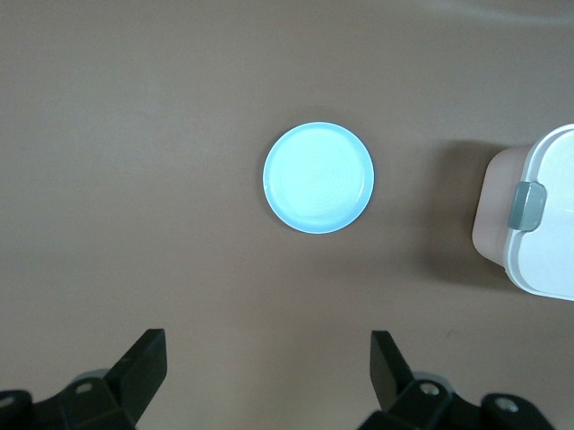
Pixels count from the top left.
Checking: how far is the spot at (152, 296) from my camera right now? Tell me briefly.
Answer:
The range from the camera to the spot at (152, 296) is 61.5 cm.
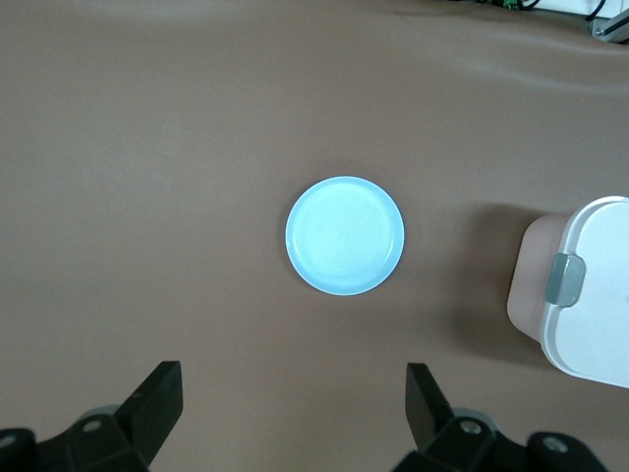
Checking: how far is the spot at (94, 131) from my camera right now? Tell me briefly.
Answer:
The range from the camera to the spot at (94, 131) is 58.5 cm.
